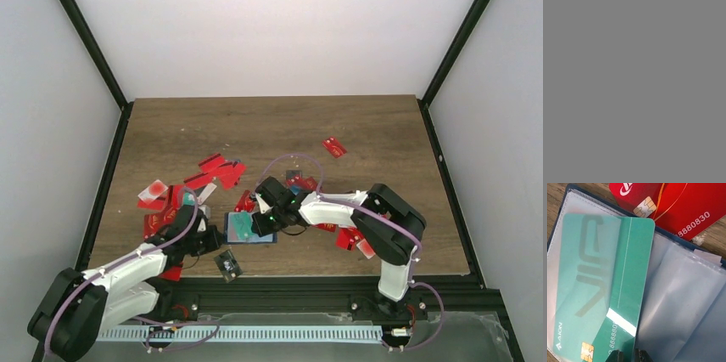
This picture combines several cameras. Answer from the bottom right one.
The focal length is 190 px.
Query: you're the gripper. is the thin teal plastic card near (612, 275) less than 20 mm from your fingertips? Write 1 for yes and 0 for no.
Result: 0
